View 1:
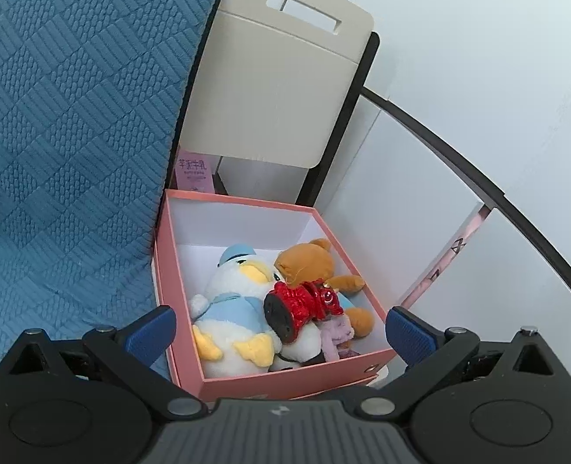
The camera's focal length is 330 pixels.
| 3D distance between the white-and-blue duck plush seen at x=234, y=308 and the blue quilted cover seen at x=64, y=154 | 31.2 cm |
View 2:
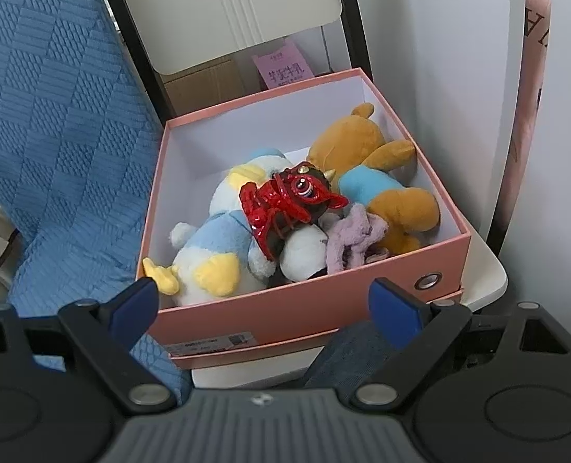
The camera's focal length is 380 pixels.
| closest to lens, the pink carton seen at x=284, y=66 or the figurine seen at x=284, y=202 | the figurine |
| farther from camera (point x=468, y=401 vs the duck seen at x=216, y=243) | the duck seen at x=216, y=243 |
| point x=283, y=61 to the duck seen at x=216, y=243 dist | 95.3 cm |
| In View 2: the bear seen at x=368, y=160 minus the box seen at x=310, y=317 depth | 7.6 cm |
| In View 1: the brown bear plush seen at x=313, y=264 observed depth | 55.8 cm |
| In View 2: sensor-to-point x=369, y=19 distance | 72.1 cm |
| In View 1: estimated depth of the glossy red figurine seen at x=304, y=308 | 43.2 cm |
